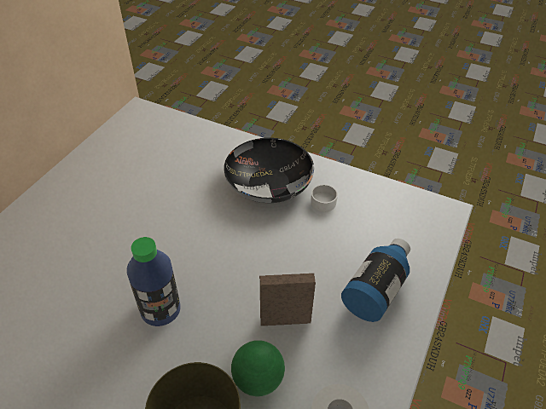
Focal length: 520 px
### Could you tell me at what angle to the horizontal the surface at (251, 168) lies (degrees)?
26

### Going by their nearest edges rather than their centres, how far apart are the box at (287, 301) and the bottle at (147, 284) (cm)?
12

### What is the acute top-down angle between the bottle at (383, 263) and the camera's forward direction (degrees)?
34

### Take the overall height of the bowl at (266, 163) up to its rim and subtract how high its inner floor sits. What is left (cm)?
4

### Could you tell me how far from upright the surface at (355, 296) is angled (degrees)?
0

